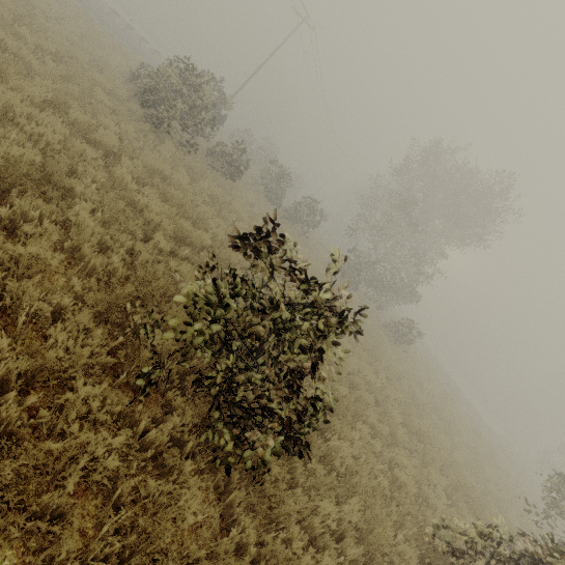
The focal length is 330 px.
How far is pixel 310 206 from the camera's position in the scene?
24457 millimetres

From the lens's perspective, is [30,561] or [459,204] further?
[459,204]

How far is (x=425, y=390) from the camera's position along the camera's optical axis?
61.5ft

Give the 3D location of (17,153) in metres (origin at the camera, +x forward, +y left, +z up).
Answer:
(5.06, 3.98, 1.93)

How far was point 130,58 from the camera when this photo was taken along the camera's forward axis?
2124 centimetres

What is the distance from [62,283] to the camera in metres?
4.78

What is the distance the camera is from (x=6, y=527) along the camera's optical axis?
261cm

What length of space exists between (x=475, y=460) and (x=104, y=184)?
19.3 meters

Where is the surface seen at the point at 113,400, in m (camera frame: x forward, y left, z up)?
(3.67, 1.84, -1.29)

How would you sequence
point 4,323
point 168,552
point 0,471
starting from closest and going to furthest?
point 0,471, point 168,552, point 4,323

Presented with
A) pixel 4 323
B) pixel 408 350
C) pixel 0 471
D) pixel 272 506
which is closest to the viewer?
pixel 0 471

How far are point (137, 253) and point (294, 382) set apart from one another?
4.68m

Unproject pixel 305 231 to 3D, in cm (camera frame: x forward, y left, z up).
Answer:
(2875, -202, 443)

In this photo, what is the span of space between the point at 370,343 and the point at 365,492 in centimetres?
1108

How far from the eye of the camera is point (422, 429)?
12.1 metres

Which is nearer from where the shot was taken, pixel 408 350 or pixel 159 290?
pixel 159 290

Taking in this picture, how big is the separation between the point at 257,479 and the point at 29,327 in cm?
324

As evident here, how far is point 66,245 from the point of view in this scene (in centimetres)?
505

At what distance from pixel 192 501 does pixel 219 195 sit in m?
11.3

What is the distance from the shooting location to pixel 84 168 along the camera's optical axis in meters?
7.00

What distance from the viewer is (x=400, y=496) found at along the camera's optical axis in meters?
7.47

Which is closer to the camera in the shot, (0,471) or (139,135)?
(0,471)

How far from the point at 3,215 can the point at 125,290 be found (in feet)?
5.99
